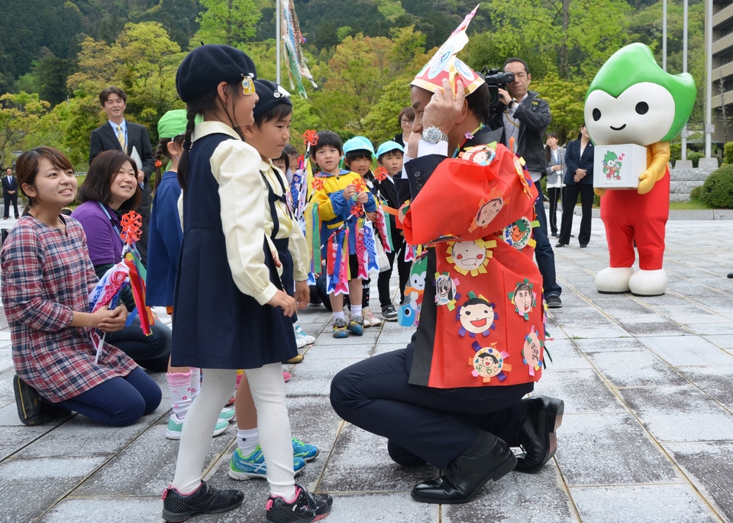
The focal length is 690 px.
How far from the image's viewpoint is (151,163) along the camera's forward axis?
749 centimetres

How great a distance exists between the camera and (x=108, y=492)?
2.70 meters

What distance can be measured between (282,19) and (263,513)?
1635cm

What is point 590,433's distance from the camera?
121 inches

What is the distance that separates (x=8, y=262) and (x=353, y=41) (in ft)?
102

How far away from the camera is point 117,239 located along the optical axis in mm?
4129

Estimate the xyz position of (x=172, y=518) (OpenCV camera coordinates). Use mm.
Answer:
(-678, 898, 2414)

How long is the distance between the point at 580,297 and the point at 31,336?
4.76m

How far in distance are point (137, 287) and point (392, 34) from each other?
1584 inches

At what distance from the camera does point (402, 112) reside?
19.5 feet

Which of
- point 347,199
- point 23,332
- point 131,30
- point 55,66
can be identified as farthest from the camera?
point 55,66

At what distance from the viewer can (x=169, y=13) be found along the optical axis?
67.4m

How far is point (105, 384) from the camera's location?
350 cm

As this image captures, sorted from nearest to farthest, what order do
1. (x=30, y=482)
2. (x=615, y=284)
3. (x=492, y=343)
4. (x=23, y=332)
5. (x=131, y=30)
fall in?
(x=492, y=343) < (x=30, y=482) < (x=23, y=332) < (x=615, y=284) < (x=131, y=30)

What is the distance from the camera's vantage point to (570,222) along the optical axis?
10500mm

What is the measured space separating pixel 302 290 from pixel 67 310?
1368 millimetres

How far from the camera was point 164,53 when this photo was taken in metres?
37.6

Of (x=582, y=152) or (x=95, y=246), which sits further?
(x=582, y=152)

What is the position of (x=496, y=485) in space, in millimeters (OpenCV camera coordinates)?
(498, 855, 2637)

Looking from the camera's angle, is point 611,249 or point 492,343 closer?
point 492,343

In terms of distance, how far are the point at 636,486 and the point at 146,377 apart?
8.17 feet

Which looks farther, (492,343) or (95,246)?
(95,246)

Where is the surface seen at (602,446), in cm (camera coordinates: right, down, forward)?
(100, 79, 292)
